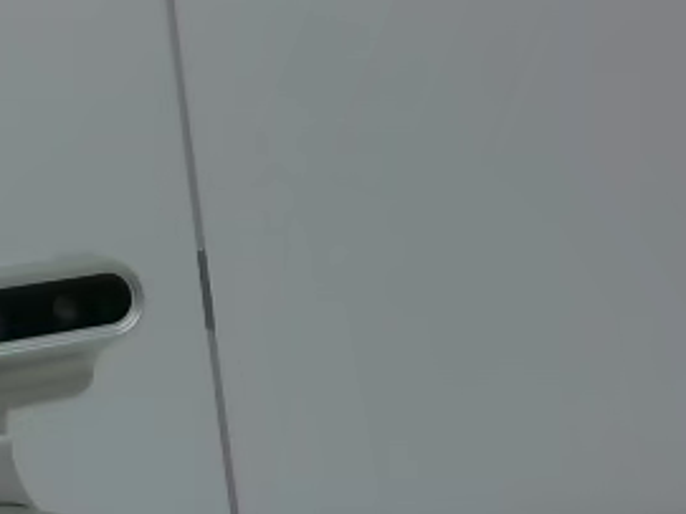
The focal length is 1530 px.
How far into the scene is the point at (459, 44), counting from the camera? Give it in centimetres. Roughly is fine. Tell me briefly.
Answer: The point at (459, 44) is at a depth of 88 cm.
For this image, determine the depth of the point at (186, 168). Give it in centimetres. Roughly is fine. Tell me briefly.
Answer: Looking through the camera, the point at (186, 168) is about 86 cm away.
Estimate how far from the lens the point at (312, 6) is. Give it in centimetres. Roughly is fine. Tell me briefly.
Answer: From the viewpoint of this photo, the point at (312, 6) is 86 cm away.
